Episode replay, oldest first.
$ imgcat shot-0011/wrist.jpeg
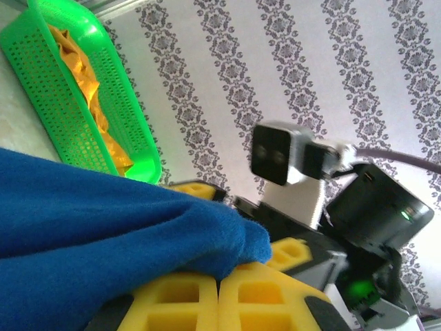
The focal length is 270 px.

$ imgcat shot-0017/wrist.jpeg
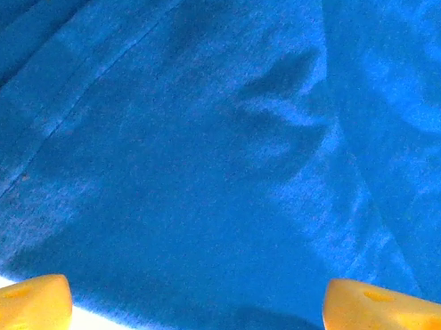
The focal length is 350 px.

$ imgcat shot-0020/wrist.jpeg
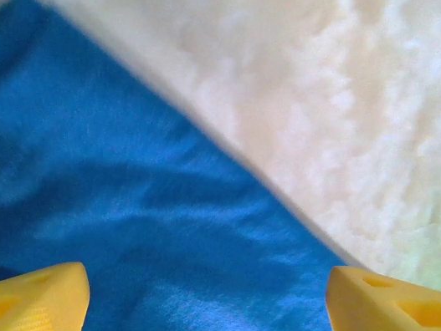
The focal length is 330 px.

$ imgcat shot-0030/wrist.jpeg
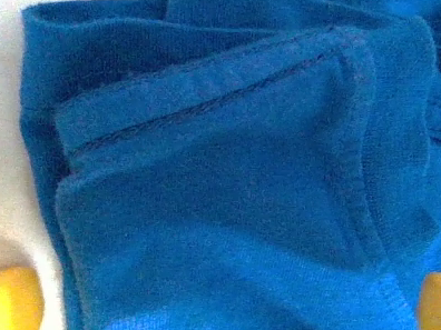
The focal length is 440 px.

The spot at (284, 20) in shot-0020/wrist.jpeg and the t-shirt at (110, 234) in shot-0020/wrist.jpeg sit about 0.120 m from each other.
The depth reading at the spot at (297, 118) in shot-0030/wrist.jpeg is 0.095 m.
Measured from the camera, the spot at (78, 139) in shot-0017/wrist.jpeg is 0.109 m away.
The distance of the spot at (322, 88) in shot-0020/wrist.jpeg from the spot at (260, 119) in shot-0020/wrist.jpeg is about 0.047 m.
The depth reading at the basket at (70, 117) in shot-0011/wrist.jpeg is 0.419 m.
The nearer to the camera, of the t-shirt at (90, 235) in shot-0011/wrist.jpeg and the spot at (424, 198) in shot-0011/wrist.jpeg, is the t-shirt at (90, 235) in shot-0011/wrist.jpeg.
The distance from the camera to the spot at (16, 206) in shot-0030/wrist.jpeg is 0.091 m.
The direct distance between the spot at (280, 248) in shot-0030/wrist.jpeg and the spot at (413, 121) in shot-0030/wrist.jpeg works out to 0.044 m.
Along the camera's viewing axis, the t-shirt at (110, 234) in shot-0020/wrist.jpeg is 0.124 m out.
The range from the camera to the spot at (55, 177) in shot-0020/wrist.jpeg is 0.106 m.
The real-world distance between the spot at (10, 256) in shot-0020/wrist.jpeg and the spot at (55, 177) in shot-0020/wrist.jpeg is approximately 0.029 m.
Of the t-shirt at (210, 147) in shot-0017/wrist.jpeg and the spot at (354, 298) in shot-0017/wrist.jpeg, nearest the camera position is the spot at (354, 298) in shot-0017/wrist.jpeg.
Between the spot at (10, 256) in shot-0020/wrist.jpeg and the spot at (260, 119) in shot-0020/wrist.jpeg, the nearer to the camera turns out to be the spot at (10, 256) in shot-0020/wrist.jpeg.
